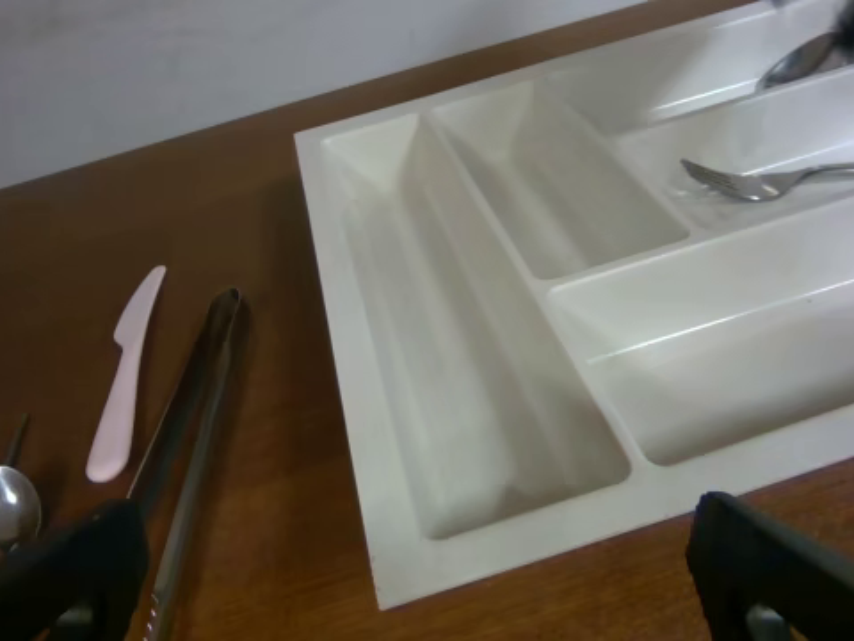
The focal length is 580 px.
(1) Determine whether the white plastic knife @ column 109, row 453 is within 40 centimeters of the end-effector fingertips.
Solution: yes
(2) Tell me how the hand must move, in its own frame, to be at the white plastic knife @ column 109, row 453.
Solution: left by 15.9 centimeters, then down by 11.6 centimeters, then forward by 16.2 centimeters
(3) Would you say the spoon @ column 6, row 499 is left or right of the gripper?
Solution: left
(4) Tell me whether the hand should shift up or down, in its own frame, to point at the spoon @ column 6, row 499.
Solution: down
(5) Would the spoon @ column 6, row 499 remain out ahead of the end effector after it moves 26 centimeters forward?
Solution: no
